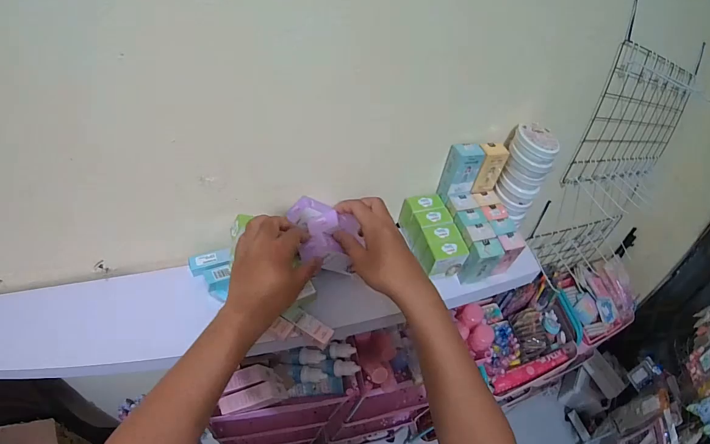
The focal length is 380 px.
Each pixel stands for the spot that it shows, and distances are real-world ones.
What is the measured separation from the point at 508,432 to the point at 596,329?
93.6 cm

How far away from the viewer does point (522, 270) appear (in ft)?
2.005

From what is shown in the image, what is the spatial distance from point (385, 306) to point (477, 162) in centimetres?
25.9

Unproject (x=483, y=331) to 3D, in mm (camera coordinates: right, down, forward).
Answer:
(277, 223, 733)

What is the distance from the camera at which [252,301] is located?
37.4cm

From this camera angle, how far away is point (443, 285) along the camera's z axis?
57.6 centimetres

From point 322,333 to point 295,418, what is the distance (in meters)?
0.649

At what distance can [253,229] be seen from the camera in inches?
17.74

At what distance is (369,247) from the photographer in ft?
1.455

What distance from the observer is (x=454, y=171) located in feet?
1.819

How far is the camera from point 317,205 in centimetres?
52.3

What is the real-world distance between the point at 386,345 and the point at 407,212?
0.274m

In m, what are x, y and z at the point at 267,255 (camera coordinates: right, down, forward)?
(-0.097, 0.037, 0.410)

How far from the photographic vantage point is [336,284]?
54.4 cm

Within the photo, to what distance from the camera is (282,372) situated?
2.101 ft

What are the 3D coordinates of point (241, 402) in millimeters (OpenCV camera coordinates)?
(-182, 307, 564)

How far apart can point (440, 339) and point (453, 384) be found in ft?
0.175

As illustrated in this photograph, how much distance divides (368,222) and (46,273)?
521 mm
